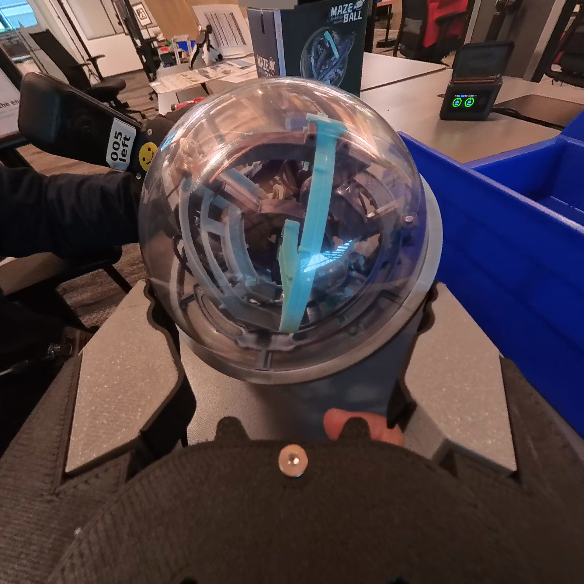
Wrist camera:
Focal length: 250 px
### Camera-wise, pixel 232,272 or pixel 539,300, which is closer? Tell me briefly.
Should be pixel 232,272.

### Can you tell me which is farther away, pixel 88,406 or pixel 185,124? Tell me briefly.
Pixel 185,124 is further away.

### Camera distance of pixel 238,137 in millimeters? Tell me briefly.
The camera is 102 millimeters from pixel 238,137.

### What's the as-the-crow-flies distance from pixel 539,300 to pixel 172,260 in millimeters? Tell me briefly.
Estimated: 186 millimeters.

